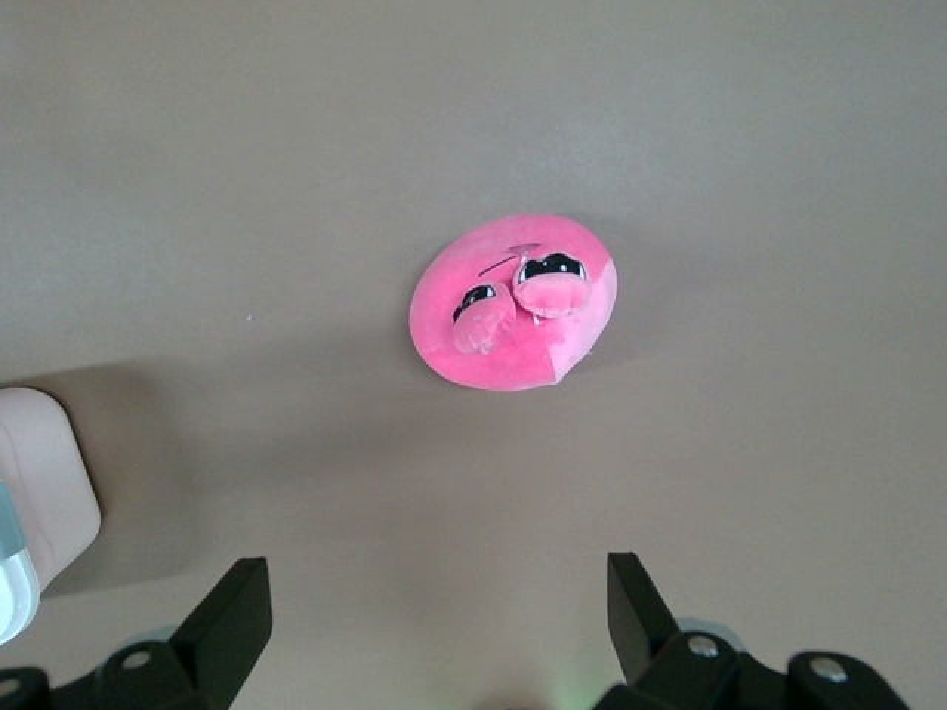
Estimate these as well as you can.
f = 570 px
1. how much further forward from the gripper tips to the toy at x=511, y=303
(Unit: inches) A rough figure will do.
approximately 10 in
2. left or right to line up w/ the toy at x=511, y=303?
right
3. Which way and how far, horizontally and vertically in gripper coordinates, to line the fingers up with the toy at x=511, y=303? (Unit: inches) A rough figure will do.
1 in right and 3 in up
